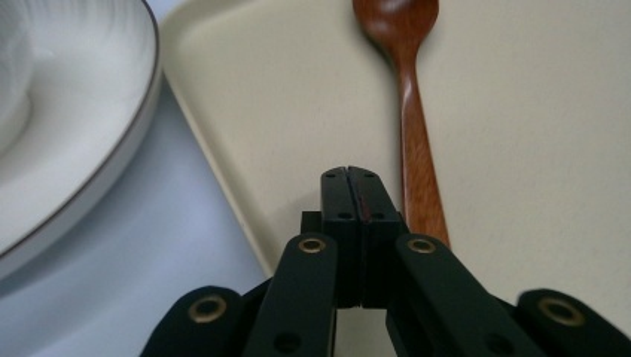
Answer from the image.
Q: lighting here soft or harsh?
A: Soft, a bit dim
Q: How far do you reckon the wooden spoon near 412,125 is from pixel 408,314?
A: Approximately 5.3 inches
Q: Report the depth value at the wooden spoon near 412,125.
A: Approximately 7.3 inches
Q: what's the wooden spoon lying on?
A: A cream-coloured tray
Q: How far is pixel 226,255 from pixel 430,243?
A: Approximately 4.3 inches
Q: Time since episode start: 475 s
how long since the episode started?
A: It's been 475 s since the episode started.
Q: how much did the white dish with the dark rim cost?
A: I can't tell its price from the photo.
